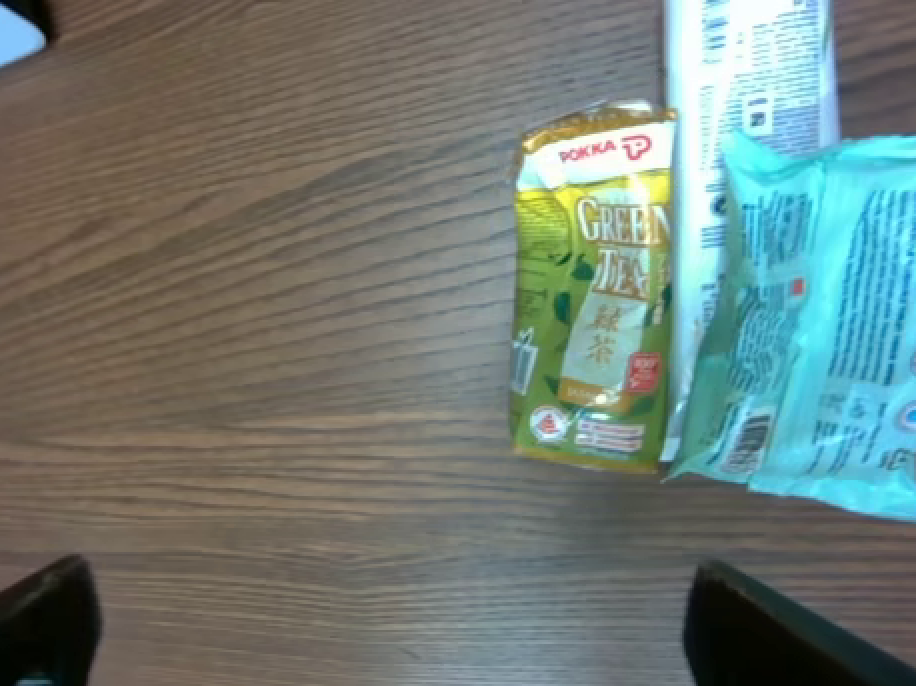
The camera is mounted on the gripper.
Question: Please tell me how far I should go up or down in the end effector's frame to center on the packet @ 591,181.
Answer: Up: 34 mm

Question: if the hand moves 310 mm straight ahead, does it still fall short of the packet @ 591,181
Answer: No

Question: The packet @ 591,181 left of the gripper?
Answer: No

